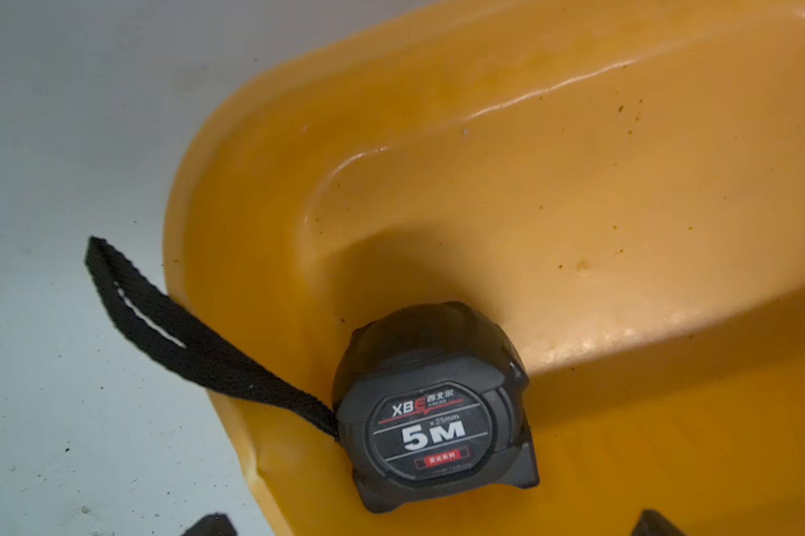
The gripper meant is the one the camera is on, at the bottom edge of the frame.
Q: For alignment with the black strap at (206,359), how should the TCP move across and up or down in its own frame? Reply in plain English.
A: In the wrist camera view, aligning the jaws with the black strap at (206,359) takes a move of 59 mm to the left and 27 mm up.
Q: What's the approach-axis offset to the black strap at (206,359) from the fingertips? Reply in plain English.
A: Along the tool axis, the black strap at (206,359) sits beyond the tool tip by 27 mm.
